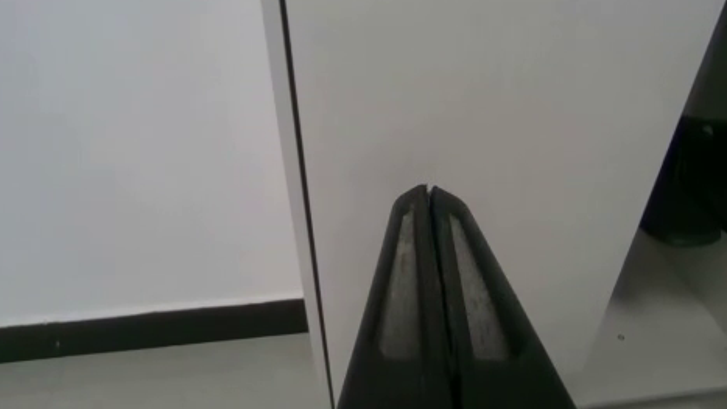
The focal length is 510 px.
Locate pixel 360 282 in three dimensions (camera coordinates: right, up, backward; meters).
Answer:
(-0.002, -0.060, -0.389)

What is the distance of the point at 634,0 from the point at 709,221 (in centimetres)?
29.6

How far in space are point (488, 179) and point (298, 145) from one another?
0.433ft

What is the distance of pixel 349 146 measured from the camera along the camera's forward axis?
0.320 meters

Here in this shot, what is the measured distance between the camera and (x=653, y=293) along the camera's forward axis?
0.721 m

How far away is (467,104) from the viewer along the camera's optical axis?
313 mm

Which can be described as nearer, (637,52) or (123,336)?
(637,52)

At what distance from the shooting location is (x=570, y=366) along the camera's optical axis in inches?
19.63

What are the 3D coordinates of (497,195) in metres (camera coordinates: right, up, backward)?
(0.095, 0.007, -0.357)

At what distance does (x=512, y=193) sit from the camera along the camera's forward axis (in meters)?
0.358

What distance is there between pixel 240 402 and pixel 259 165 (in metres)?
0.370

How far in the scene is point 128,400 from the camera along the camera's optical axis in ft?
2.592

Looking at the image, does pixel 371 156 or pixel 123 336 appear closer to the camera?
pixel 371 156

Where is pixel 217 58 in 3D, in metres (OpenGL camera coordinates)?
(-0.171, 0.171, -0.610)

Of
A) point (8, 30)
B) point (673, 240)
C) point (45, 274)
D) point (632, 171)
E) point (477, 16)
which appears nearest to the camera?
point (477, 16)

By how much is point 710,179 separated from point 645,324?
254mm

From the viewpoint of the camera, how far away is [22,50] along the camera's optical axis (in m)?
0.589

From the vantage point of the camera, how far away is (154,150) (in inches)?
26.40

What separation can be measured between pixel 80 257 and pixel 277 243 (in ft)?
0.941

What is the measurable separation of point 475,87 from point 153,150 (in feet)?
1.631

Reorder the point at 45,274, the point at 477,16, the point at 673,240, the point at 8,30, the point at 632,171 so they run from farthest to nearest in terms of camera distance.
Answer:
the point at 45,274
the point at 8,30
the point at 673,240
the point at 632,171
the point at 477,16

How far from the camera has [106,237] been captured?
2.427 ft

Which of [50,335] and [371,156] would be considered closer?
[371,156]
